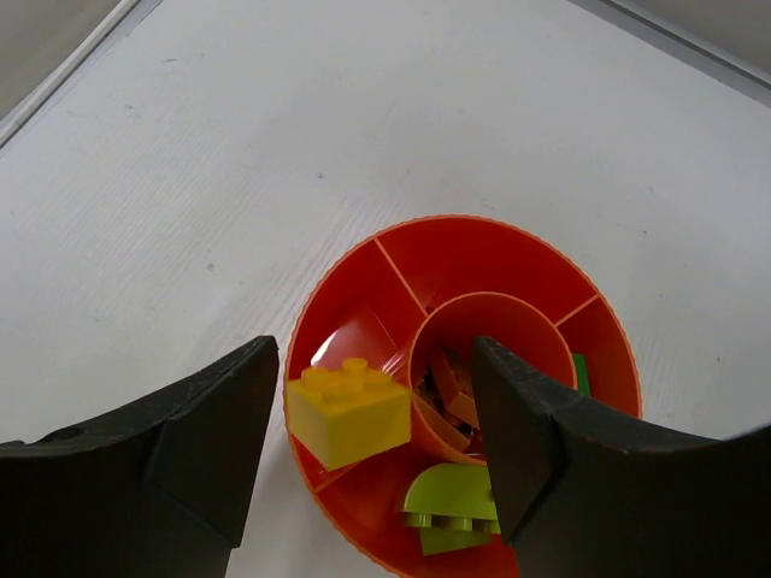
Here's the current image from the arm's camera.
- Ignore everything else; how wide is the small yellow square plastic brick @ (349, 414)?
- 0.032 meters.
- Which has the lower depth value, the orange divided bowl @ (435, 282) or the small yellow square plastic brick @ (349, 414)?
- The small yellow square plastic brick.
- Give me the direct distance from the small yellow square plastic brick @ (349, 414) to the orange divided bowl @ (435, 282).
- 0.121 meters.
